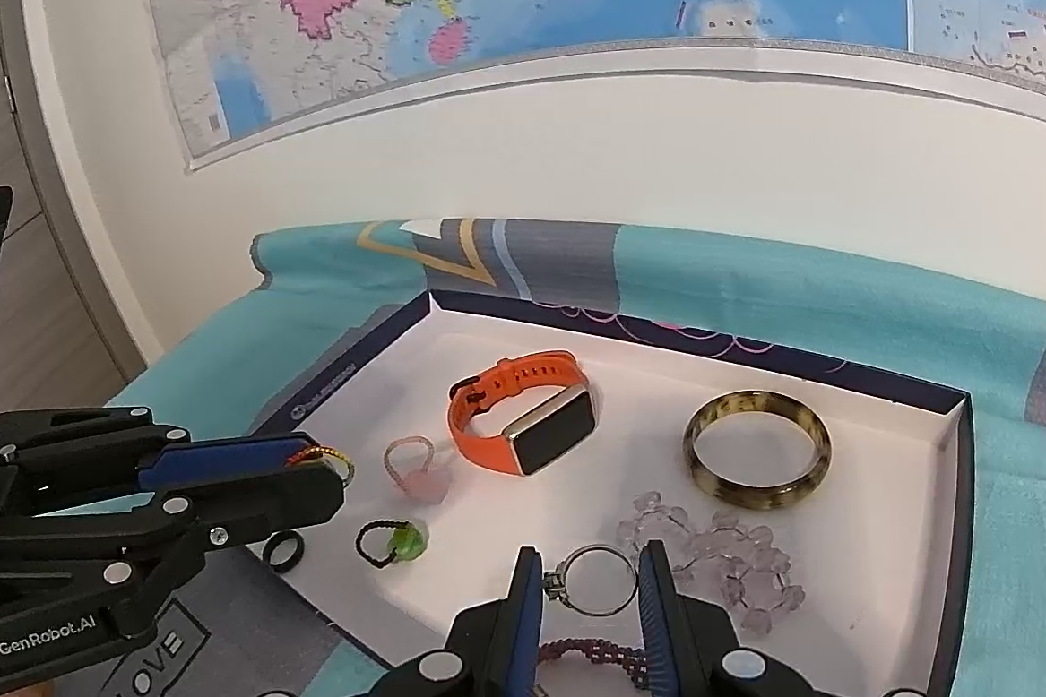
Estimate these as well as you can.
Please work out how wide the orange watch at column 565, row 417 is.
1) 21 mm
2) 36 mm
3) 110 mm
4) 63 mm
4

If I'm looking through this camera, how far away is the orange watch at column 565, row 417?
1) 139 mm
2) 228 mm
2

